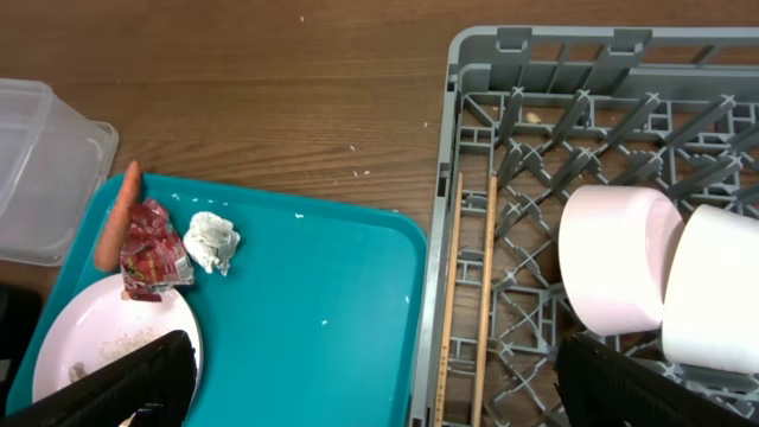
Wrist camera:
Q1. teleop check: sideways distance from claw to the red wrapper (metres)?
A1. left 0.235

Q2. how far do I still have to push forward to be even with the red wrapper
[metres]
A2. 0.273

